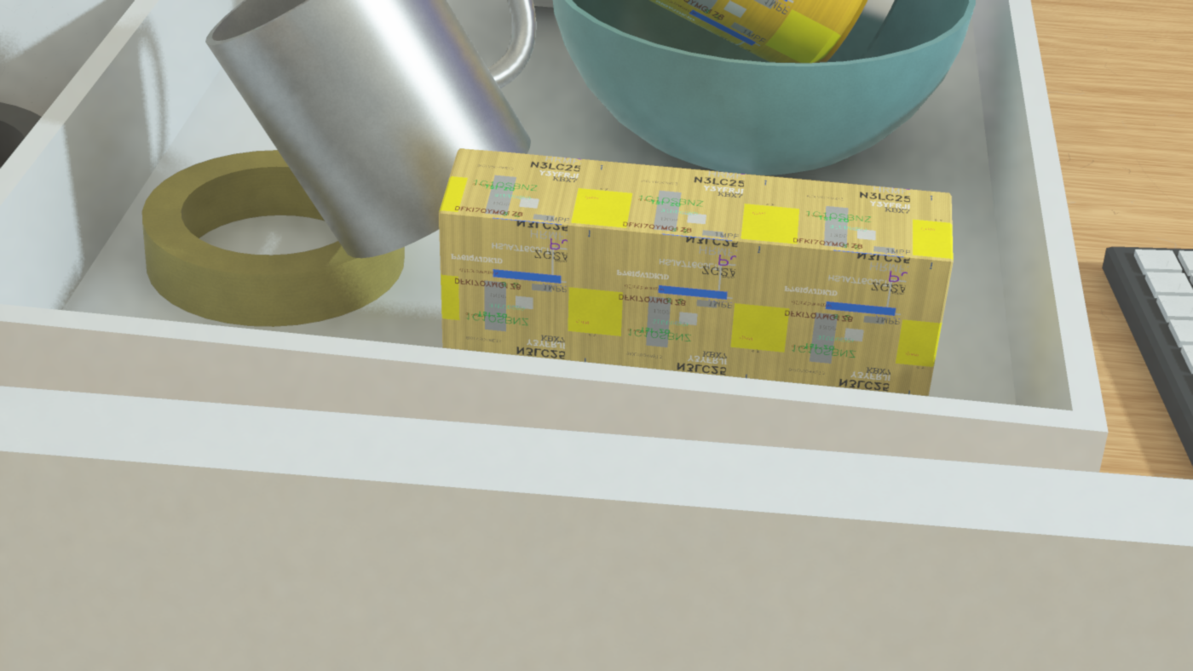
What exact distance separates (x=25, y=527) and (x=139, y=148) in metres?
0.540

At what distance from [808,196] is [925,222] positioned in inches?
1.66

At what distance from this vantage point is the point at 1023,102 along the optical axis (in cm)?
84.4

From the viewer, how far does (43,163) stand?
30.21 inches

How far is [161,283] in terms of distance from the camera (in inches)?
31.99

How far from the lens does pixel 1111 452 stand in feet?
2.485

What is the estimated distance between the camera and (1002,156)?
0.899 metres

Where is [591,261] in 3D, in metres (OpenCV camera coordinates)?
(-0.002, -0.026, 0.705)

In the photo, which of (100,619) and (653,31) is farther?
(653,31)

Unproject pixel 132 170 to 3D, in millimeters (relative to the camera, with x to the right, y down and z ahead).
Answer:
(-203, -72, 877)

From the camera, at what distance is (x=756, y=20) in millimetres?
911

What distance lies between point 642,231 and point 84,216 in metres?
0.259

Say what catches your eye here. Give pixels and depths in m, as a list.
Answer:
- bowl [756,95]: 0.850 m

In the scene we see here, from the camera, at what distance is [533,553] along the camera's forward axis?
360 millimetres

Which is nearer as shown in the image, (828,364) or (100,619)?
(100,619)

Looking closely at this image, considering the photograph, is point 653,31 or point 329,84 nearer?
point 329,84

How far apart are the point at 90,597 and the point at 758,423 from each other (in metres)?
0.314

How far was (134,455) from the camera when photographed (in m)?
0.357
